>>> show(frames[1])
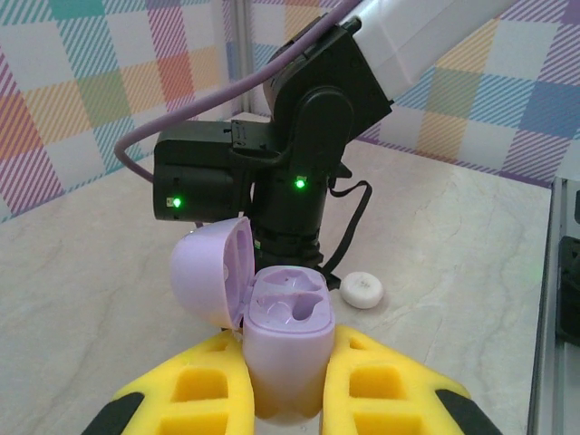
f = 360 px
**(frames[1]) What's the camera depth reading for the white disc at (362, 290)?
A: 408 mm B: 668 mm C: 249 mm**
A

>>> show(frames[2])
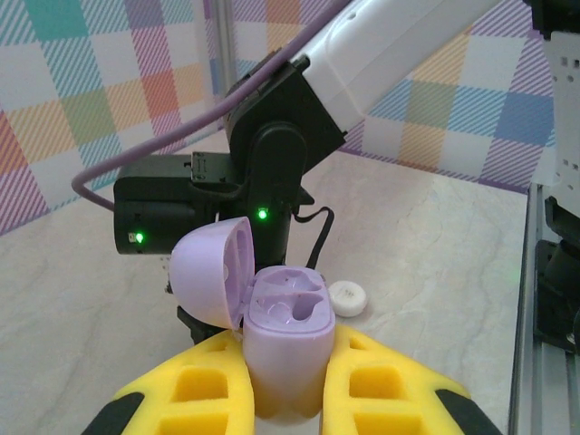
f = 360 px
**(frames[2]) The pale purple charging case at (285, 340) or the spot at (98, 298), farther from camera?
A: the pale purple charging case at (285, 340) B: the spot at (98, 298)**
B

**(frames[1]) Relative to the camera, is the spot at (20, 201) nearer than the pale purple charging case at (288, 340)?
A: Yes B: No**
B

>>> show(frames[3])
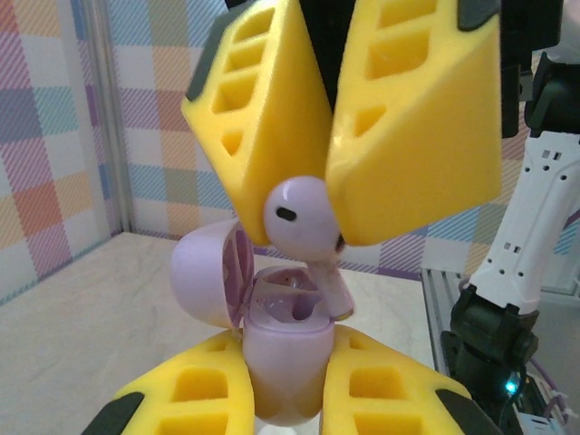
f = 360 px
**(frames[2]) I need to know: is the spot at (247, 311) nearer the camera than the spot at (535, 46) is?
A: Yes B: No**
A

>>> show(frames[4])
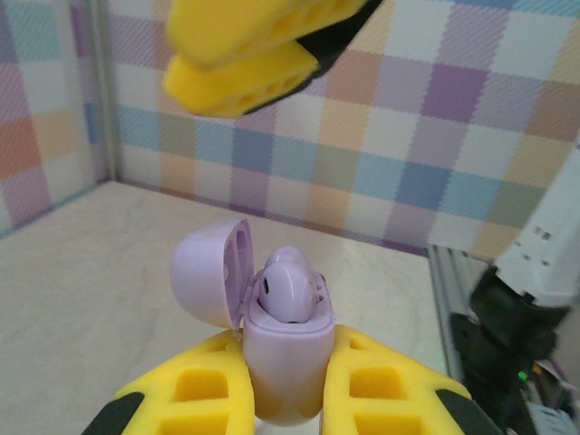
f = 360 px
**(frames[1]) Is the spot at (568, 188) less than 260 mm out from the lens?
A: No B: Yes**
A

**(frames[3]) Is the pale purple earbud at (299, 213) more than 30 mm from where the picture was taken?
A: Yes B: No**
A

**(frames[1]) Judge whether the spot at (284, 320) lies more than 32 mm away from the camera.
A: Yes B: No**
A

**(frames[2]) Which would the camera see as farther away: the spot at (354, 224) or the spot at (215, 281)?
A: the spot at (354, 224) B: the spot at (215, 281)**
A

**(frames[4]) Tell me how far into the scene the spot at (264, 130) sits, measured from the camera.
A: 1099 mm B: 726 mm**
B

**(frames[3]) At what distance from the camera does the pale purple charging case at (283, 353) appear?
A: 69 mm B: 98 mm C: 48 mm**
A

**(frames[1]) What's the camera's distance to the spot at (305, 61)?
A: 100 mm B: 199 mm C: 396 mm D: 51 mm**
B

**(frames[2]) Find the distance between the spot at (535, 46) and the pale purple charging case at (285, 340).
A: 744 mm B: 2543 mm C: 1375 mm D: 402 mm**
A

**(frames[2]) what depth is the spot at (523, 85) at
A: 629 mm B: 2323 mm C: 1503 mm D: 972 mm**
A

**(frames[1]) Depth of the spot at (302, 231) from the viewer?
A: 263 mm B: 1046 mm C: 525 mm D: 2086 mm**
A

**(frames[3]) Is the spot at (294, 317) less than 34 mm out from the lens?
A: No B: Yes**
A

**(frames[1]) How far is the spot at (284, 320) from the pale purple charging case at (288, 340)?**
6 mm.

